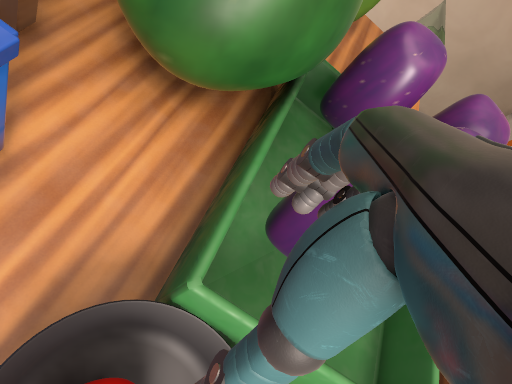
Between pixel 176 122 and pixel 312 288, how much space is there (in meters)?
0.572

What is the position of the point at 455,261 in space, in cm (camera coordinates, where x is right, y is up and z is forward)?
(3.3, -1.1, 6.2)

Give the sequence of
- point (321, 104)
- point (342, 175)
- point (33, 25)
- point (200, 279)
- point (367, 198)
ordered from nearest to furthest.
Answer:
point (367, 198), point (342, 175), point (200, 279), point (33, 25), point (321, 104)

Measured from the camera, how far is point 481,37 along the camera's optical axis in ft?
8.533

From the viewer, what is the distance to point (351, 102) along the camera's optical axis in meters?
0.625

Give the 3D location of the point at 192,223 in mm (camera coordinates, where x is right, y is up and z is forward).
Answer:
(-94, -47, 558)

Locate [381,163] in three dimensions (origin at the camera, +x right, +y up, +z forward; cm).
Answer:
(3.3, 0.7, 9.9)

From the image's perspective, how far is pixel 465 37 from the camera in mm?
2634

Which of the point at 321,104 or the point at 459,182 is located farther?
the point at 321,104

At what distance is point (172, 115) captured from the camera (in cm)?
63.0

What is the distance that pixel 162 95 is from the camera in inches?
25.10

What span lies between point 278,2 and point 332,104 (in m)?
0.241

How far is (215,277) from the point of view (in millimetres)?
522

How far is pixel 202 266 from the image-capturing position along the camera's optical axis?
1.318 ft

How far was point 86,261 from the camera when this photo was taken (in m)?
0.457

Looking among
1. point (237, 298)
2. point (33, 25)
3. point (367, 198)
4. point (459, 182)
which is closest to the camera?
point (459, 182)

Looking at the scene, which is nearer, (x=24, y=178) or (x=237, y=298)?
(x=24, y=178)

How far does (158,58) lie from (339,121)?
0.319m

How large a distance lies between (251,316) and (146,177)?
0.864 feet

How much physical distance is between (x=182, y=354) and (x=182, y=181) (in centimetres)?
25.1

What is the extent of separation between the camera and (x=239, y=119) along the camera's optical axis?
2.337 feet

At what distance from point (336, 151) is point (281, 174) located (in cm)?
5.5

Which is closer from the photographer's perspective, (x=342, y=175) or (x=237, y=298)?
(x=342, y=175)
